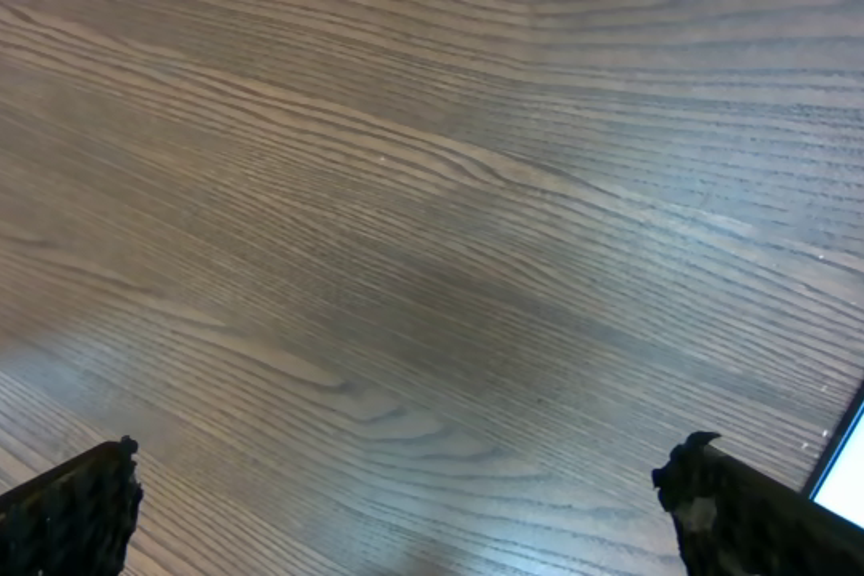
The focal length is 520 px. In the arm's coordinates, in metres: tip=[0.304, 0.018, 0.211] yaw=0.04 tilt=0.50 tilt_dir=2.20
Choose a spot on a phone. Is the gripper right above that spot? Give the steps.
Phone: pixel (852, 485)
Going straight down, the gripper lands at: (493, 331)
Offset right in the picture ≈ 0.176 m
Offset up in the picture ≈ -0.068 m
Picture right, in the arm's axes = (cos(yaw), sin(yaw)) = (cos(0.04), sin(0.04)) = (0.999, 0.040)
Picture up, in the arm's axes = (-sin(yaw), cos(yaw)) = (-0.040, 0.999)
Move = offset right × picture right + offset up × picture up = 0.176 × (0.999, 0.040) + (-0.068) × (-0.040, 0.999) = (0.179, -0.061) m
Target = tip + move = (0.304, 0.018) + (0.179, -0.061) = (0.483, -0.043) m
Distance to move = √(0.179² + (-0.061)²) = 0.189 m
Lined up (within 0.02 m)? 0.189 ≥ 0.02, so no
